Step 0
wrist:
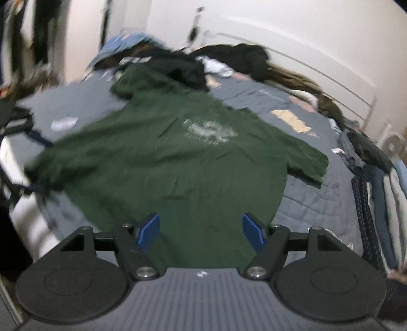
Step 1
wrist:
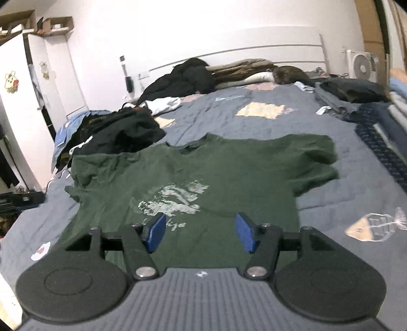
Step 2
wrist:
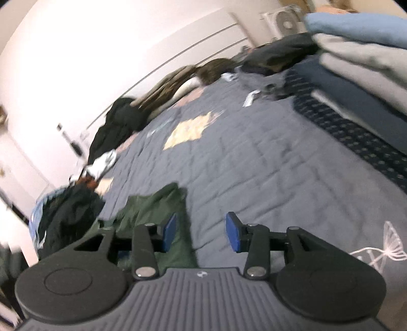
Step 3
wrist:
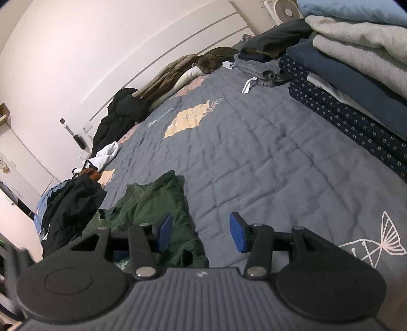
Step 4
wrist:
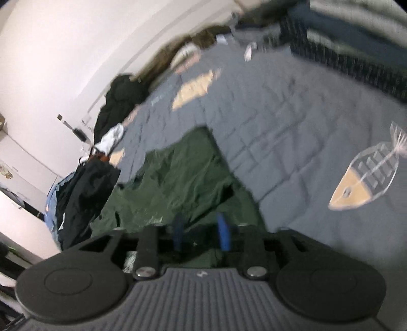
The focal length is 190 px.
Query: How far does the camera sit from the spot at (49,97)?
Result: 56.3 inches
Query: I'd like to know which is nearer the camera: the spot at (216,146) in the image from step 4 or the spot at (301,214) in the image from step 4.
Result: the spot at (301,214) in the image from step 4
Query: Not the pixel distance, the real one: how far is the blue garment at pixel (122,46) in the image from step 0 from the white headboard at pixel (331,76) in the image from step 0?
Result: 68.9 inches
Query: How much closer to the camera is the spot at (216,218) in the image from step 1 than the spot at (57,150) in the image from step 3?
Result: 59.7 inches
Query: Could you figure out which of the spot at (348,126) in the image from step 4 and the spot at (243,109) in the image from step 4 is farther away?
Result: the spot at (243,109) in the image from step 4
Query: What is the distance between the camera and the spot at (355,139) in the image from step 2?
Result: 7.9 inches
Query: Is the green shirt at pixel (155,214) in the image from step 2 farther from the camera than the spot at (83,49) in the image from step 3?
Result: no
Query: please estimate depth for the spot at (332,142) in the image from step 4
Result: 7.9 inches
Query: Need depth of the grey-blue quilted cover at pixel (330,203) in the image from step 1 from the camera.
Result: 10.7 inches
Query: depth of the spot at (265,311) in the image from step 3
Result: 1.4 inches
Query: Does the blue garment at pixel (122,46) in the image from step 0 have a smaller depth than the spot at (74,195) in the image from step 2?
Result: no
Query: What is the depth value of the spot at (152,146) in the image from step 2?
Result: 32.4 inches
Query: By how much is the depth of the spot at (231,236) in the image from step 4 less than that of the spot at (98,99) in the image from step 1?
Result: 77.8 inches
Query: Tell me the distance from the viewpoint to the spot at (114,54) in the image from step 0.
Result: 38.5 inches
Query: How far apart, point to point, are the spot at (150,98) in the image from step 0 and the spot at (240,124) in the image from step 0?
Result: 11.8 inches
